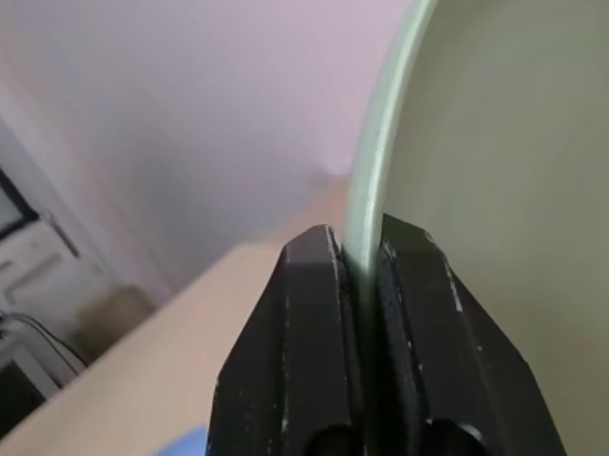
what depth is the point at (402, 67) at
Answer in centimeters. ~8.3 cm
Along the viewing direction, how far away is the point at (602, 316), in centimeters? ~15.3 cm
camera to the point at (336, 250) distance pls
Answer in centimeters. ~8.1 cm
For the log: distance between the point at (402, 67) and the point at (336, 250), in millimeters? ~27 mm
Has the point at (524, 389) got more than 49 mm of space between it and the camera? Yes
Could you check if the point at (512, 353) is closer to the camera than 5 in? Yes
